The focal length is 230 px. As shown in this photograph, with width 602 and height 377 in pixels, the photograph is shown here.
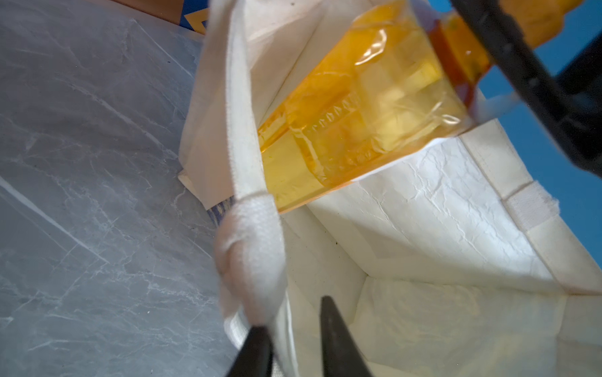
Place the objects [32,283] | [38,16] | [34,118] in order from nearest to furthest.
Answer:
[32,283] < [34,118] < [38,16]

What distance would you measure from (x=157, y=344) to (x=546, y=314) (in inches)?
15.34

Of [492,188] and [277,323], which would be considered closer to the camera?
[277,323]

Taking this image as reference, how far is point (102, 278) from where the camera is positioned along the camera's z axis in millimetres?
232

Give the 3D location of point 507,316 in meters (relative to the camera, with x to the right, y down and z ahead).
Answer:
(0.217, 0.125, 0.242)

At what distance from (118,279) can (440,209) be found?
0.344m

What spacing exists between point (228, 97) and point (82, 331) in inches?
10.84

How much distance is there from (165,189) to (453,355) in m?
0.385

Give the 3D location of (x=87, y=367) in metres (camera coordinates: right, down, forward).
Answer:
(-0.196, 0.153, 0.210)

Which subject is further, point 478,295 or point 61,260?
point 478,295

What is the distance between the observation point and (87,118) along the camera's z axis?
0.261 meters

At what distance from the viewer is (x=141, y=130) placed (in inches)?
11.43

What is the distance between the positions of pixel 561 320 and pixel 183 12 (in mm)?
606

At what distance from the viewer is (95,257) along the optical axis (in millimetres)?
233

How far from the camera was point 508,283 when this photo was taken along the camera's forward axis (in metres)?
0.245

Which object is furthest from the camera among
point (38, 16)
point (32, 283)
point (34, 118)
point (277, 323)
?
point (38, 16)

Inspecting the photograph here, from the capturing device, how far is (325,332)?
3.09 inches

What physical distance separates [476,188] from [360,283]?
0.260m

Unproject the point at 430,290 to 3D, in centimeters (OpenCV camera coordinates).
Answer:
(18.0, 13.2, 31.8)

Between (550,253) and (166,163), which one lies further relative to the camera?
(166,163)

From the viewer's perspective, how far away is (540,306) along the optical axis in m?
0.227

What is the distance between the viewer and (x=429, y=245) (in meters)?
0.273

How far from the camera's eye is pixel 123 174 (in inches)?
10.46
